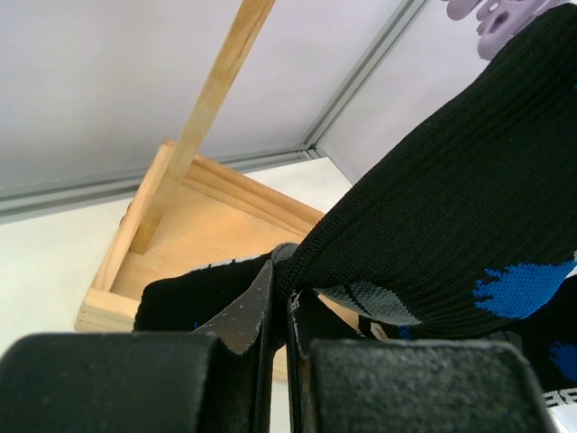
Query: how far past the black sock seen at (451, 198) is the clip seen at (496, 18), depth-wise
(in cm)
Result: 17.0 cm.
Query: how far past point (496, 302) is point (291, 228), depth-wise
(in cm)
Result: 40.6 cm.
Query: how far past point (290, 37) is point (312, 131), depth-wise
(in cm)
Result: 27.9 cm.
Query: how far past point (85, 185) is point (302, 105), depth-wise
(in cm)
Result: 24.5 cm.
Query: Estimate the camera's range to point (211, 165). (in cm)
Result: Roughly 45.0 cm from the viewpoint.
Query: What's the spatial distance between the clip seen at (496, 18) and point (496, 302), in cm?
Result: Best guess: 27.5 cm.
